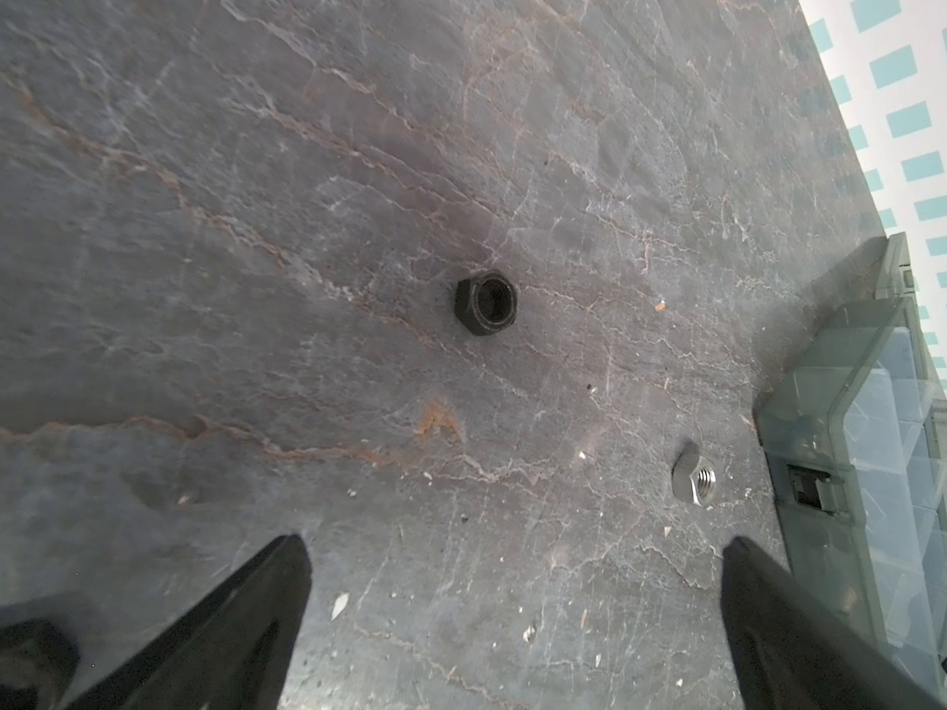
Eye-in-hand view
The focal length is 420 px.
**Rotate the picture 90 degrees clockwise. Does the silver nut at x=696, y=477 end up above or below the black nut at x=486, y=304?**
below

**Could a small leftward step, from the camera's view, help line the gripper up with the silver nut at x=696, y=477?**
no

